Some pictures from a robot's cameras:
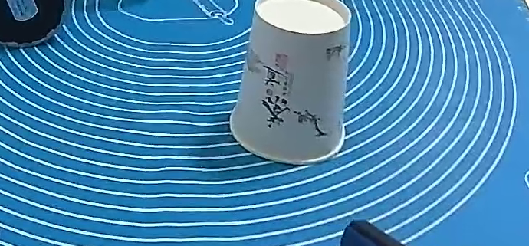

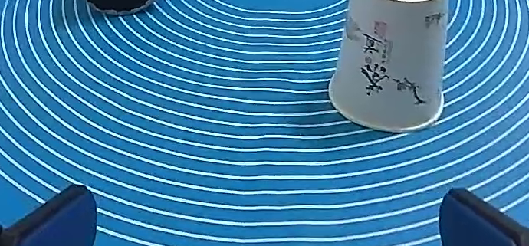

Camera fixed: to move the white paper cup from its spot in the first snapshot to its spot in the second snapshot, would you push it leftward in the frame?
no
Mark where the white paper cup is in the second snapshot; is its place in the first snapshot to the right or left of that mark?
left
